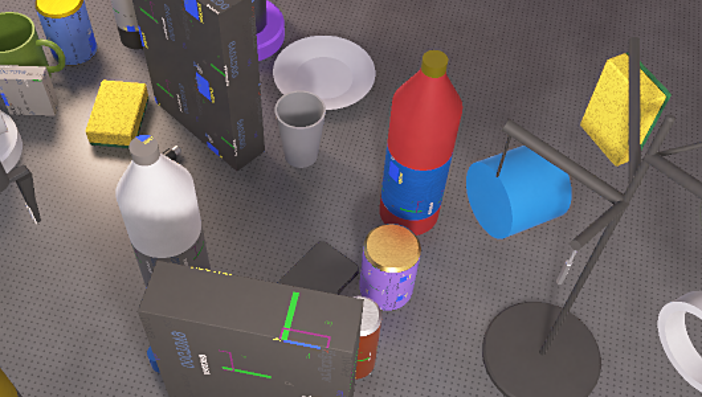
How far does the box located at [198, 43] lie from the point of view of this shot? Approximately 1079 mm.
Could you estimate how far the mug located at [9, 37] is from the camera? Roughly 1323 mm.
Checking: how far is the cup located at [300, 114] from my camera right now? I'd say 1238 mm.
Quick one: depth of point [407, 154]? The camera is 1048 mm from point [407, 154].
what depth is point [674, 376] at It's 1080 mm away.
